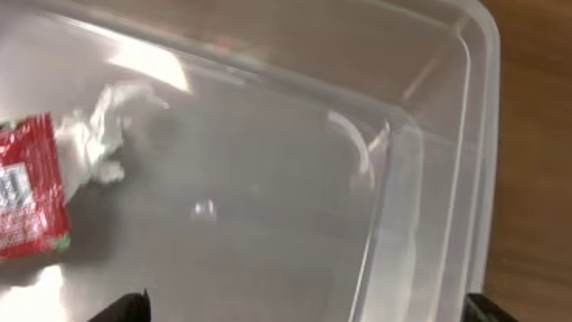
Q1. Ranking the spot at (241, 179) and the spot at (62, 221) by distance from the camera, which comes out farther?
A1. The spot at (241, 179).

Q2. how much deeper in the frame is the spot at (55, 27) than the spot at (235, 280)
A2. ~1.5 in.

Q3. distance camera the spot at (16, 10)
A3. ~11.2 in.

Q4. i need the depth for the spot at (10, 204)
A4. ~8.7 in.

